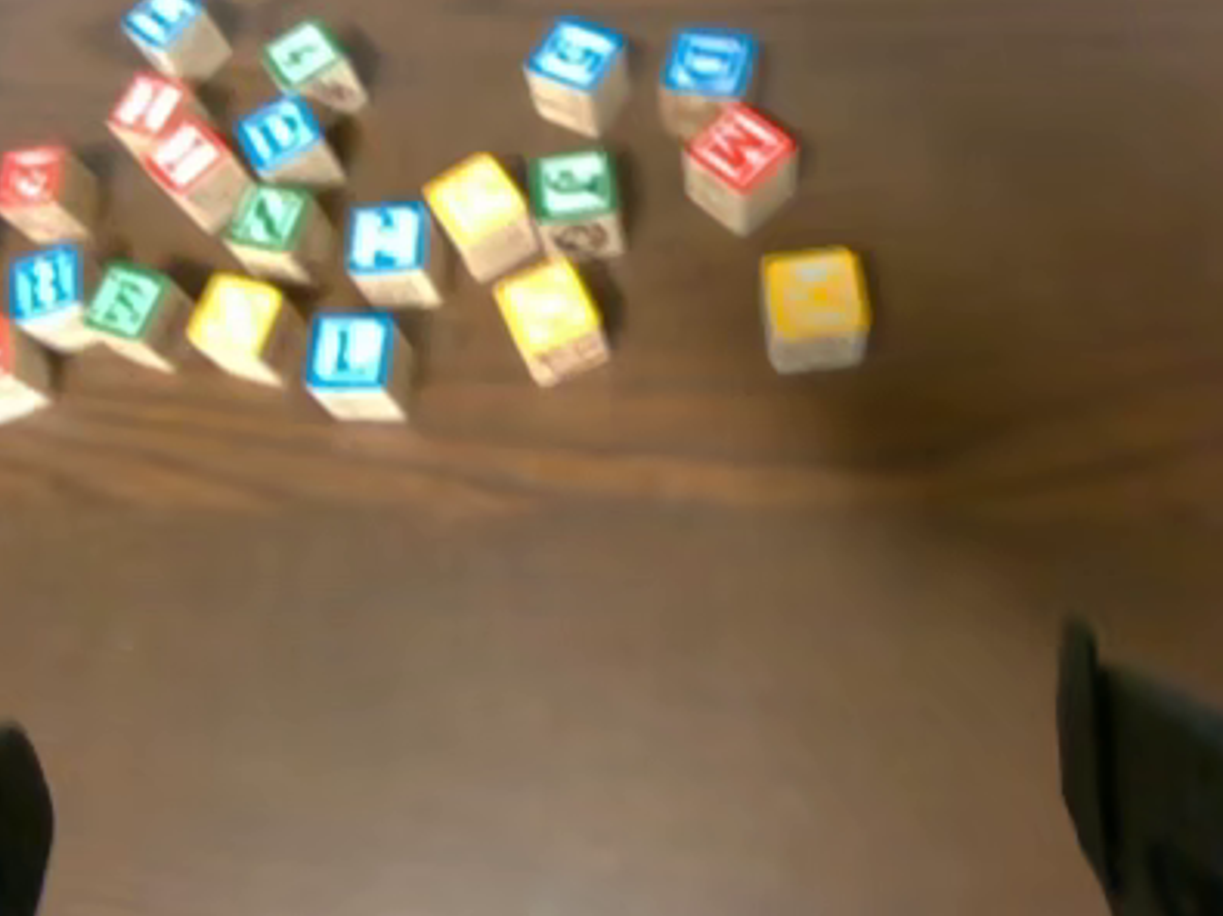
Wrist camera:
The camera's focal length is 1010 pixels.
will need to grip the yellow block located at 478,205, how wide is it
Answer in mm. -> The yellow block located at 478,205: about 31 mm.
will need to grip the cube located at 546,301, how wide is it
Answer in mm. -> The cube located at 546,301: about 31 mm.
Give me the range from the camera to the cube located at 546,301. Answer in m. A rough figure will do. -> Roughly 0.36 m from the viewpoint.
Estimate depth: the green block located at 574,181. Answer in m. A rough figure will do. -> It's about 0.38 m away.
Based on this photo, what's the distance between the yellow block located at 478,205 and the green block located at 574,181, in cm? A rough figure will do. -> That's roughly 4 cm.
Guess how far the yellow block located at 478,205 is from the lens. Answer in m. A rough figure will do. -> That's 0.38 m.
